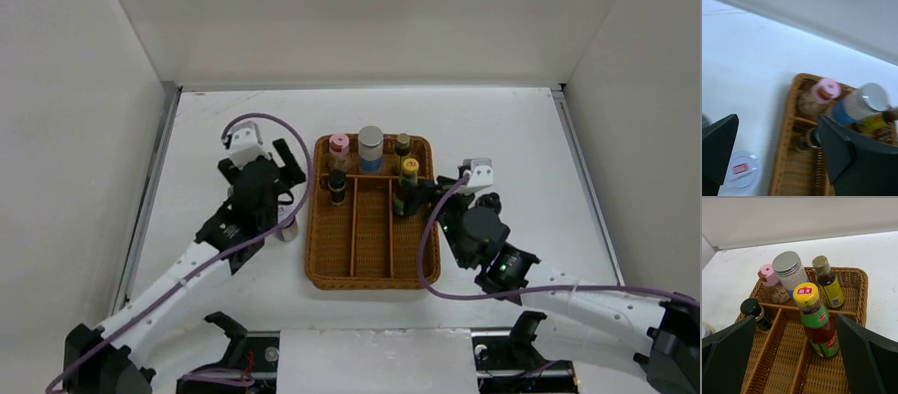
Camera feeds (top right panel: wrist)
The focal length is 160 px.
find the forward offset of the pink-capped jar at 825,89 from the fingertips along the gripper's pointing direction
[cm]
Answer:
13.7 centimeters.
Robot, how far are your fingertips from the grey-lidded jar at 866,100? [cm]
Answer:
20.8 centimeters.
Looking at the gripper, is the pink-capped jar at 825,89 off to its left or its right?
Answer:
Right.
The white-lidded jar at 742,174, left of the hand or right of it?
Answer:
Left.
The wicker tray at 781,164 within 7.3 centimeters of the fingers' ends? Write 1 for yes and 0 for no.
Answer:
0
